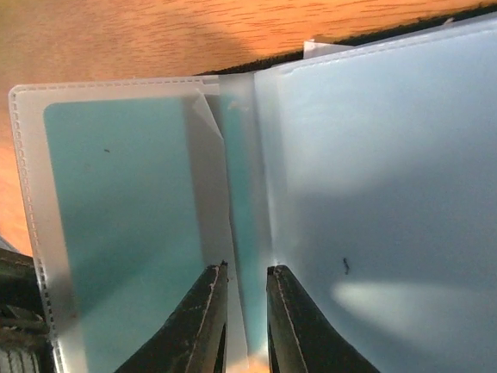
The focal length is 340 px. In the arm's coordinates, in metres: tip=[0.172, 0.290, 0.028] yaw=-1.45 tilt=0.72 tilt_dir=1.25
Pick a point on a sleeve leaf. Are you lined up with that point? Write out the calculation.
Sleeve leaf: pixel (242, 219)
Where the gripper would land if lowered straight down: (267, 270)
Error right in the picture ≈ -0.008 m
Error up in the picture ≈ 0.015 m
Picture right, in the arm's axes = (cos(yaw), sin(yaw)) = (cos(-1.45), sin(-1.45)) = (0.121, -0.993)
Picture up, in the arm's axes = (-sin(yaw), cos(yaw)) = (0.993, 0.121)
Move = error right · picture right + error up · picture up = -0.008 · (0.121, -0.993) + 0.015 · (0.993, 0.121) = (0.014, 0.010) m
New position = tip + move = (0.172, 0.290) + (0.014, 0.010) = (0.186, 0.300) m
Distance to move = √(0.014² + 0.010²) = 0.017 m
Lined up (within 0.02 m)? 0.017 < 0.02, so yes
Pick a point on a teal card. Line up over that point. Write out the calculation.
Teal card: pixel (119, 219)
Where the gripper would land if lowered straight down: (267, 270)
Error right in the picture ≈ -0.022 m
Error up in the picture ≈ 0.021 m
Picture right, in the arm's axes = (cos(yaw), sin(yaw)) = (cos(-1.45), sin(-1.45)) = (0.121, -0.993)
Picture up, in the arm's axes = (-sin(yaw), cos(yaw)) = (0.993, 0.121)
Move = error right · picture right + error up · picture up = -0.022 · (0.121, -0.993) + 0.021 · (0.993, 0.121) = (0.018, 0.024) m
New position = tip + move = (0.172, 0.290) + (0.018, 0.024) = (0.190, 0.314) m
Distance to move = √(0.018² + 0.024²) = 0.030 m
Already lined up (within 0.02 m)? 0.030 ≥ 0.02, so no
